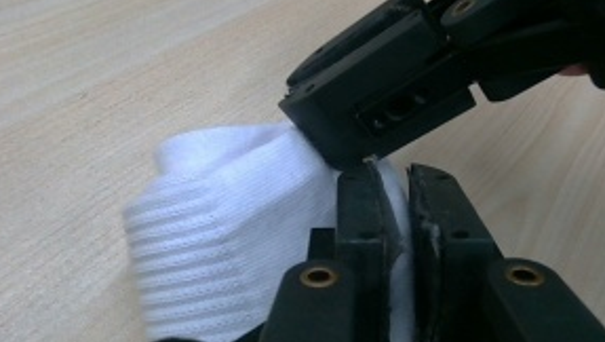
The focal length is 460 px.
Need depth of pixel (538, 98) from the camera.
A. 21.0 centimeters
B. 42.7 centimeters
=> A
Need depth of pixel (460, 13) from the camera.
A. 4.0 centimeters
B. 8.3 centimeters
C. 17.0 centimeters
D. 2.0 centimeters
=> B
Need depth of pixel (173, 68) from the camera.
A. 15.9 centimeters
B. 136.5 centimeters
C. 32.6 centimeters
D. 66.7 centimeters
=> A
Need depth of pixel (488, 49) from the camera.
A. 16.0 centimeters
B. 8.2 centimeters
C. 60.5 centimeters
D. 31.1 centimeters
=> B
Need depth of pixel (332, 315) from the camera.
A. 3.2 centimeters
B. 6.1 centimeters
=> B
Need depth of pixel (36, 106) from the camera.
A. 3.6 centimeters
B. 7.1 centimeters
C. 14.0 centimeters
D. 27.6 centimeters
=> C
